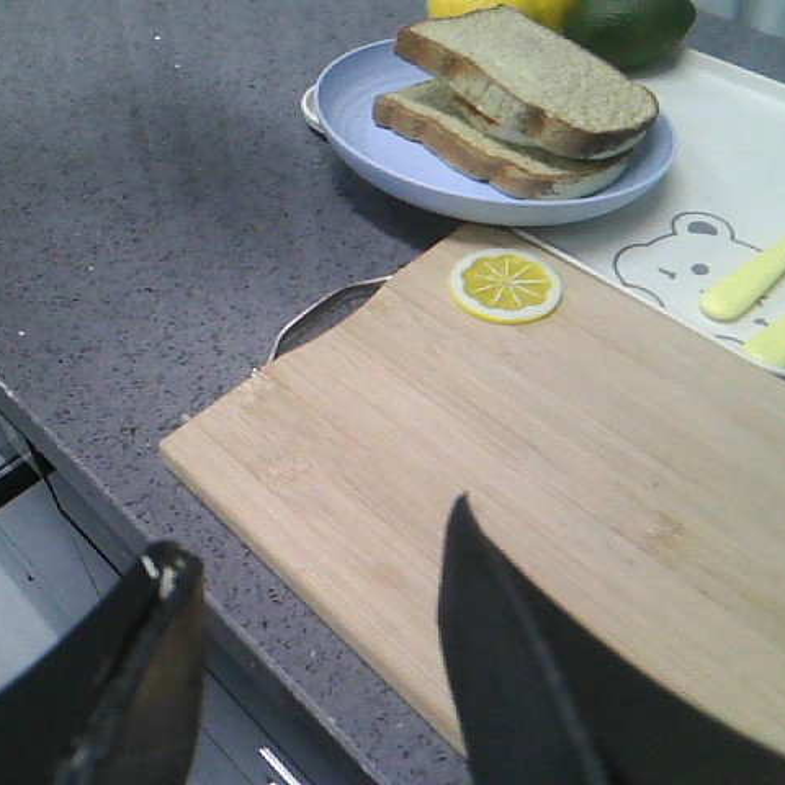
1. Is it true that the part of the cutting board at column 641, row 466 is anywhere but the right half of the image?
No.
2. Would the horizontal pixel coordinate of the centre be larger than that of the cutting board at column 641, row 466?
No.
